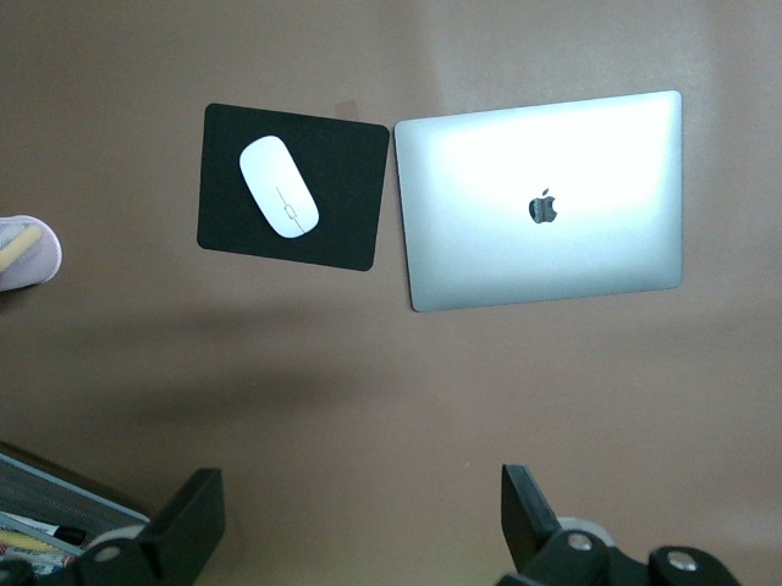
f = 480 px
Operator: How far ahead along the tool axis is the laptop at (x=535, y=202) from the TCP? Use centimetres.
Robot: Approximately 36.8 cm.
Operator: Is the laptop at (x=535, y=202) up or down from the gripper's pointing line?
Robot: Up.
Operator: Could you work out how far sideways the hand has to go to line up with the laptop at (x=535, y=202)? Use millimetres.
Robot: Right: 164 mm.
